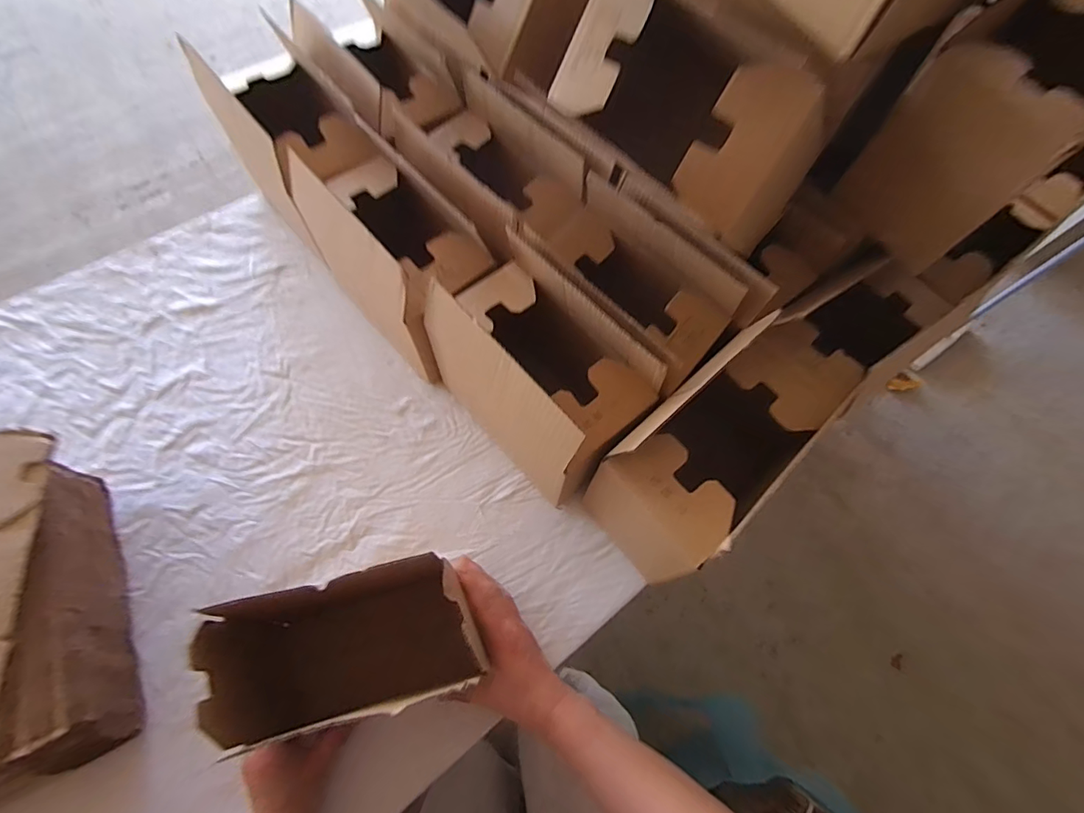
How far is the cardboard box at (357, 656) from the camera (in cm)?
43.8
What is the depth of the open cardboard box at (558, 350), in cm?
55.6
